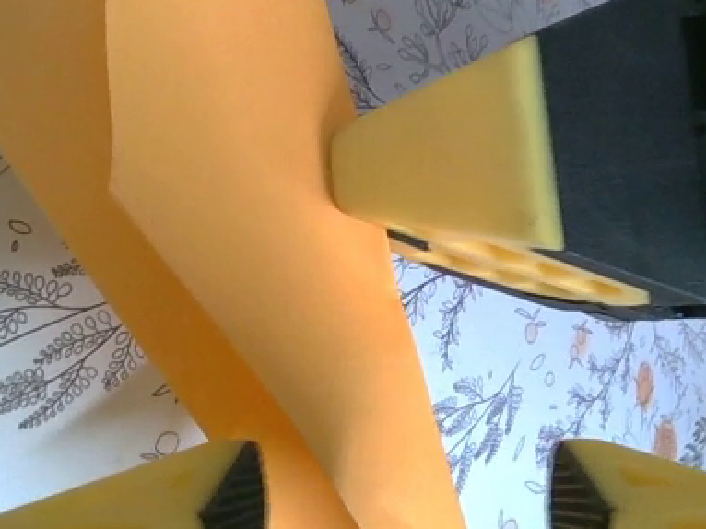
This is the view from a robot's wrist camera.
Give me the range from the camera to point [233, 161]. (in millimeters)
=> 115 mm
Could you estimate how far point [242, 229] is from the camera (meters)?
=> 0.115 m
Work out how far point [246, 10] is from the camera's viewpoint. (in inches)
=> 4.6 in
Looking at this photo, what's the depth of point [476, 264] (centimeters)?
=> 14.6 cm
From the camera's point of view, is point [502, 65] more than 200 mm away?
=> No
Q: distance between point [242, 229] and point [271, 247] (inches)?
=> 0.2 in
